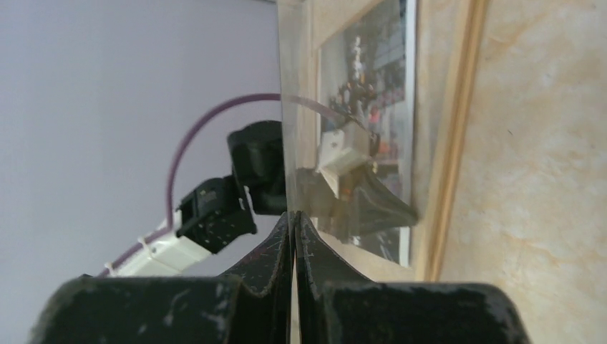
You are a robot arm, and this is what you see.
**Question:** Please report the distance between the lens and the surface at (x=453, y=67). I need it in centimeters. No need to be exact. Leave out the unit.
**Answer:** 36

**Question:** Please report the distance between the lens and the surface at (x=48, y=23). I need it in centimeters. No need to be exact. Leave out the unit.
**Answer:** 64

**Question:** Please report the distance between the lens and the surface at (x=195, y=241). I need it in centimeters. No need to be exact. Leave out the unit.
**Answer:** 36

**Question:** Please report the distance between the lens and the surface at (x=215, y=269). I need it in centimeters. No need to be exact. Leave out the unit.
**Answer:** 85

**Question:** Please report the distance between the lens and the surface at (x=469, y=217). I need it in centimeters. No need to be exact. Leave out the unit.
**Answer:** 34

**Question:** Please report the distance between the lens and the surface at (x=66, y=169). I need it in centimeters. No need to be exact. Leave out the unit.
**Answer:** 69

